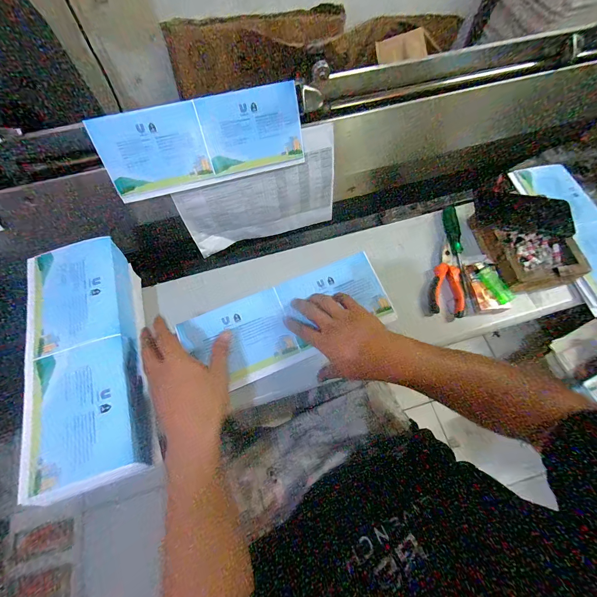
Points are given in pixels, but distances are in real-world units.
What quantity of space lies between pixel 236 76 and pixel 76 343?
0.880 metres

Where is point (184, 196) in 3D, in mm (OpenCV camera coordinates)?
(-197, -177, 513)

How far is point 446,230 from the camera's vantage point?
551mm

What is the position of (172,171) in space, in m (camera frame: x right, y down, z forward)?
(-0.203, -0.204, 0.475)

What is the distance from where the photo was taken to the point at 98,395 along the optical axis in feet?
1.146

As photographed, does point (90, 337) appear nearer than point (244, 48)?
Yes

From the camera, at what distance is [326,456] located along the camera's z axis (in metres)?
0.464

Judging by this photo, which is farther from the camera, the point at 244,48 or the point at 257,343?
the point at 244,48

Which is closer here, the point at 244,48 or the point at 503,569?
the point at 503,569

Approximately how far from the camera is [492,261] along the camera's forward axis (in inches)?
20.51

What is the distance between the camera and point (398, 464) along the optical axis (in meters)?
0.453

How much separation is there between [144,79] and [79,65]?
0.242 m

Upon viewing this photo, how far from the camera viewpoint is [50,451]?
1.090 feet

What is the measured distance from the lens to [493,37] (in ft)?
3.024

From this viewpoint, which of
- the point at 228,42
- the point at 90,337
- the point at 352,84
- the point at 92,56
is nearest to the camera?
the point at 90,337

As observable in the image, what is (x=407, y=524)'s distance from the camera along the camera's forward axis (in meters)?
0.408

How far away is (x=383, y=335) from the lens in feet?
1.291

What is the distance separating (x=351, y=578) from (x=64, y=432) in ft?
1.282

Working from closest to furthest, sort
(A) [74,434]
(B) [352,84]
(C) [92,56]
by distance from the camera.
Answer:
1. (A) [74,434]
2. (C) [92,56]
3. (B) [352,84]

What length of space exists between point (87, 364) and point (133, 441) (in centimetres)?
11.1

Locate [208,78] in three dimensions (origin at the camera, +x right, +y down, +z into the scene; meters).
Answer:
(-0.263, -0.640, 0.858)

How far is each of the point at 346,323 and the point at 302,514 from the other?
275mm

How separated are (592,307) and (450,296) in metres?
0.238
